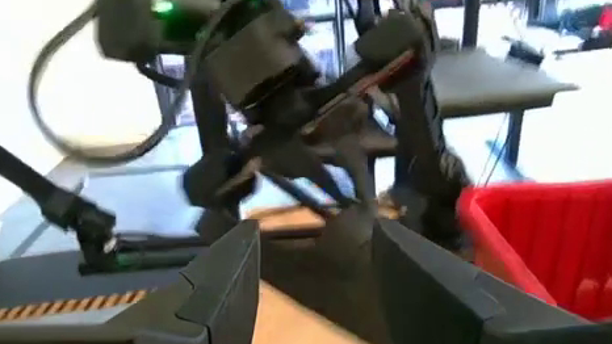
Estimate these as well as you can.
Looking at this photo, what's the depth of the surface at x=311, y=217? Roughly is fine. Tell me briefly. The surface at x=311, y=217 is at a depth of 0.8 m.
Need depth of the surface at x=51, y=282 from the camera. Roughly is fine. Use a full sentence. The surface at x=51, y=282 appears at a camera distance of 2.2 m.
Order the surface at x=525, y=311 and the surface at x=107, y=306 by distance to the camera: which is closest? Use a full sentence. Depth-wise, of the surface at x=525, y=311 and the surface at x=107, y=306, the nearer is the surface at x=525, y=311.
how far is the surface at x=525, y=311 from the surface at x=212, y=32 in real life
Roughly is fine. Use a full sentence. The direct distance between the surface at x=212, y=32 and the surface at x=525, y=311 works out to 0.2 m.
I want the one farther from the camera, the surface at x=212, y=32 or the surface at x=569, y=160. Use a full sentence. Out of the surface at x=212, y=32 and the surface at x=569, y=160, the one further from the camera is the surface at x=569, y=160.
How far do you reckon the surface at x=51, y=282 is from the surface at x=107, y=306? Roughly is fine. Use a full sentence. The 3D distance between the surface at x=51, y=282 and the surface at x=107, y=306 comes to 0.5 m.
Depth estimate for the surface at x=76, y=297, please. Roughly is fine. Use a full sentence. The z-distance from the camera to the surface at x=76, y=297 is 2.1 m.
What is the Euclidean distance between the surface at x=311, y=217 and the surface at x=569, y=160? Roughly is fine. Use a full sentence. The distance separating the surface at x=311, y=217 and the surface at x=569, y=160 is roughly 2.5 m.
